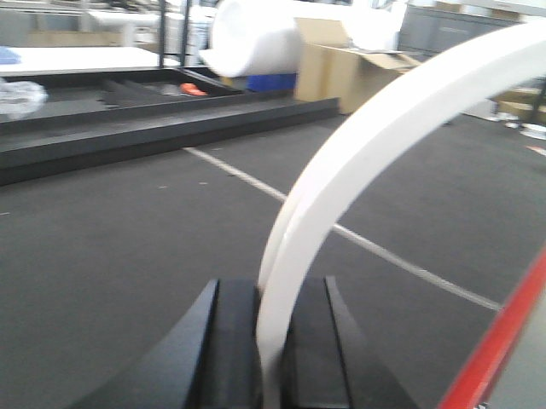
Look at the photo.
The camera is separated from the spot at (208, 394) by 8.4 centimetres.
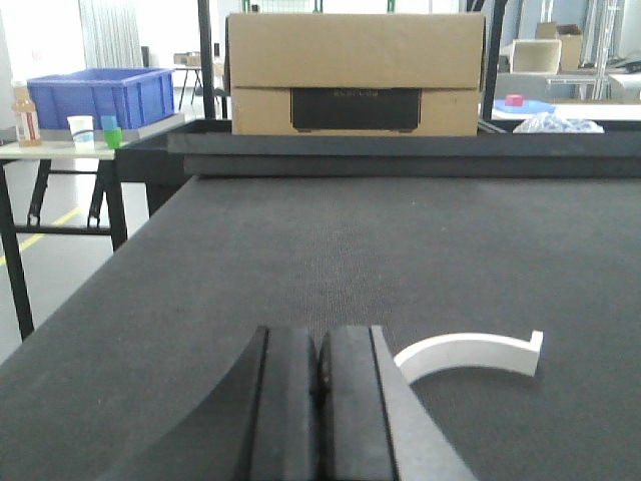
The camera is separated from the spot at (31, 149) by 137.4 centimetres.
